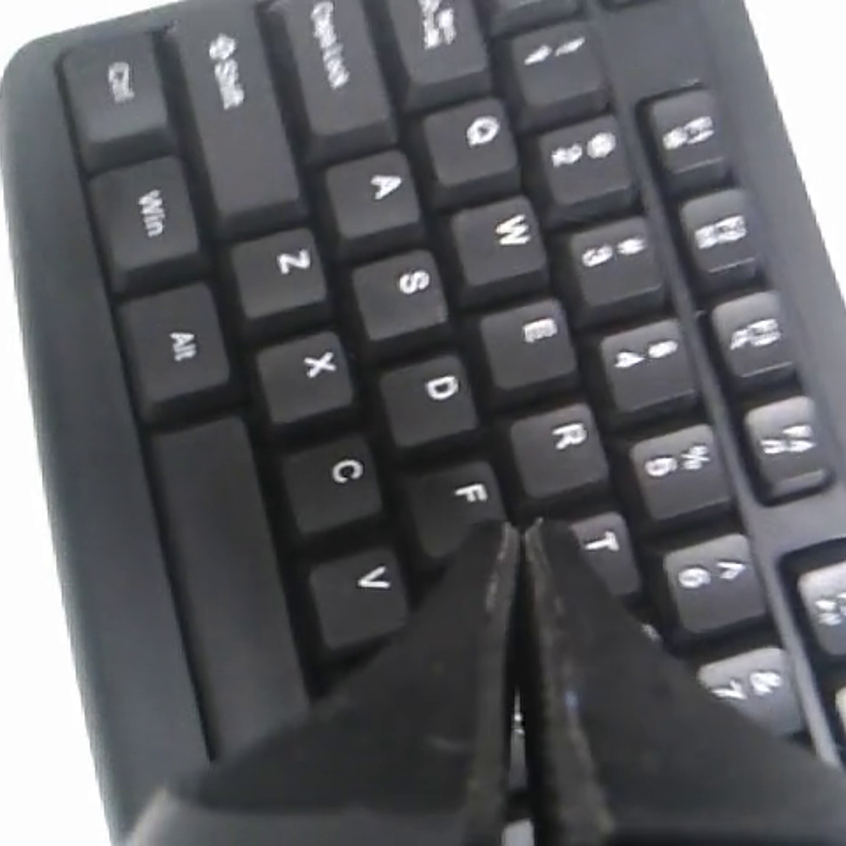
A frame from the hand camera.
In the left-right direction, the keyboard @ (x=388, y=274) is displaced from the claw by 2.2 centimeters left.
Ignoring sideways offset, the keyboard is ahead of the fingertips along the gripper's axis by 4.8 centimeters.
To line up on the keyboard, the camera view shows the gripper should go up.
